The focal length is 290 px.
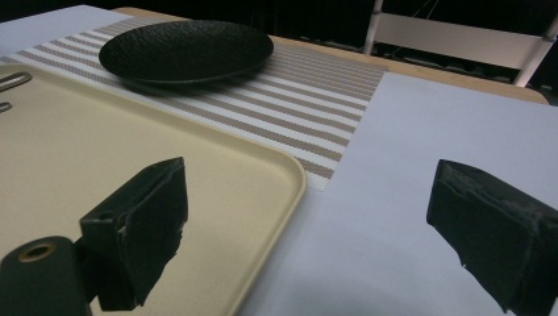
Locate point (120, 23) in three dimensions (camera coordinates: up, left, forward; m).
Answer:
(0.231, 0.272, 0.488)

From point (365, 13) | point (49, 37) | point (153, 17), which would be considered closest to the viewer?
point (49, 37)

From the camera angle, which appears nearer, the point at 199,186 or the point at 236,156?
the point at 199,186

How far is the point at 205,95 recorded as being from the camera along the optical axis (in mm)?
311

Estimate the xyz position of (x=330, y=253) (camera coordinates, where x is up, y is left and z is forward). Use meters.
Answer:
(-0.059, -0.032, 0.174)

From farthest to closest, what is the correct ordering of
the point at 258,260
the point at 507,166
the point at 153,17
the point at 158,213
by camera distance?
the point at 153,17 → the point at 507,166 → the point at 258,260 → the point at 158,213

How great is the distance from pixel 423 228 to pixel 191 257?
0.149 metres

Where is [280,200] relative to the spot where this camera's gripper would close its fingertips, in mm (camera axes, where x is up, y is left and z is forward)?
(-24, 7, 88)

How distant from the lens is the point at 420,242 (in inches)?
7.14

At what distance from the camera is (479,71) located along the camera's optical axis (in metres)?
1.799

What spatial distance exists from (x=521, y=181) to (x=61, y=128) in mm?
392

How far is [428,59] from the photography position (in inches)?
75.31

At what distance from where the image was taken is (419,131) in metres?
0.275

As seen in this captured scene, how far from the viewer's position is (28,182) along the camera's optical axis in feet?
0.670

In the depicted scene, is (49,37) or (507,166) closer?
(507,166)

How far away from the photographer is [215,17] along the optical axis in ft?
4.698

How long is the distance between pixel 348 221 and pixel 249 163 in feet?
0.284

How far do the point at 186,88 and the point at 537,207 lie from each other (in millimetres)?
314

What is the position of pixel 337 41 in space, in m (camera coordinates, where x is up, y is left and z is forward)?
(0.879, -0.447, 2.161)

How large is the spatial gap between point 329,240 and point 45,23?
58.4cm

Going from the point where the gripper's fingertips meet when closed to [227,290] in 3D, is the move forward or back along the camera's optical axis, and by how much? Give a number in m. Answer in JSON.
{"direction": "forward", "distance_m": 0.040}

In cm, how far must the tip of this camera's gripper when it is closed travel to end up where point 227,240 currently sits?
8.7

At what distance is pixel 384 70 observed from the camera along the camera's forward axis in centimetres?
38.2

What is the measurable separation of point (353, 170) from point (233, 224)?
106 millimetres

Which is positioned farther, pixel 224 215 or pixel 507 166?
pixel 507 166

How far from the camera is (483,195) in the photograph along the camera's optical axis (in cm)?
7.0

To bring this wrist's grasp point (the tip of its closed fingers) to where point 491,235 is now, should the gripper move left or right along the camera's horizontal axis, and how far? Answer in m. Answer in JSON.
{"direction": "right", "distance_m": 0.042}
